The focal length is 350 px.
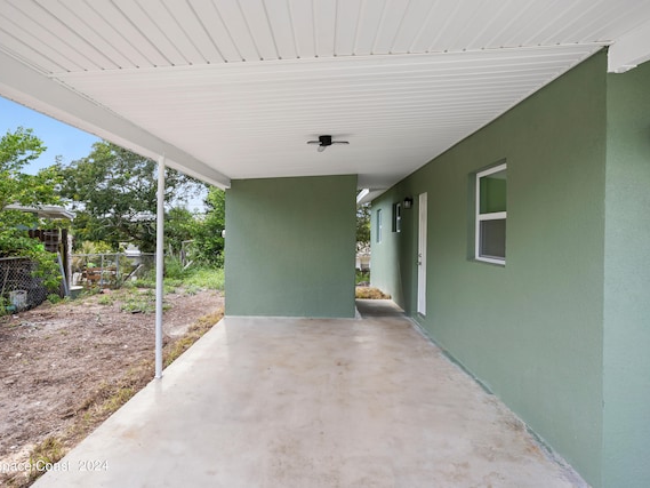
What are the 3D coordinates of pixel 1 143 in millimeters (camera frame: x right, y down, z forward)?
(-6332, -1968, 6724)

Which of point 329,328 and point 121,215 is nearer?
point 329,328

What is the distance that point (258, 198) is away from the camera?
635 centimetres

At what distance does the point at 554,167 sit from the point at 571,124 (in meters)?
0.29

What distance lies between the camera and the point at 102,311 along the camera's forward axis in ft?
22.9

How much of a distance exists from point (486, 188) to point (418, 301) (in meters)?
2.54

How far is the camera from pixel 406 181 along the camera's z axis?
22.3ft

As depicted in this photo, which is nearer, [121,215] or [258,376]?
[258,376]

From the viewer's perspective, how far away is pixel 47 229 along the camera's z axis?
7919 mm

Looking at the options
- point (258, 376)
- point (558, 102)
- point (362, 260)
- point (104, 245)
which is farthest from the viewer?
point (362, 260)

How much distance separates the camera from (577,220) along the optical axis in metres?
2.22

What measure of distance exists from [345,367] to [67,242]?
8.14 metres

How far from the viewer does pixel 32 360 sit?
4.44 metres

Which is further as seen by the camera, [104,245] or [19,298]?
[104,245]

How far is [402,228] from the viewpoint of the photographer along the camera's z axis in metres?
7.06

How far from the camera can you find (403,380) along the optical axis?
358cm

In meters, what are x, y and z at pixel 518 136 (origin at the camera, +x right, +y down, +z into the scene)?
(1.56, -0.87, 2.92)

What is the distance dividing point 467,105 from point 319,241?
3685mm

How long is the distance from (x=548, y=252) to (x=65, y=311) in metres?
8.05

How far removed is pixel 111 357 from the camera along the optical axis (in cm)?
467

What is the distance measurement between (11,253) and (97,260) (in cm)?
329

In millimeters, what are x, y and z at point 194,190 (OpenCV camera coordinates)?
(-5884, -2422, 15800)

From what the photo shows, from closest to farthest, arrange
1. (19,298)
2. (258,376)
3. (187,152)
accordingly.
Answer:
(258,376) → (187,152) → (19,298)
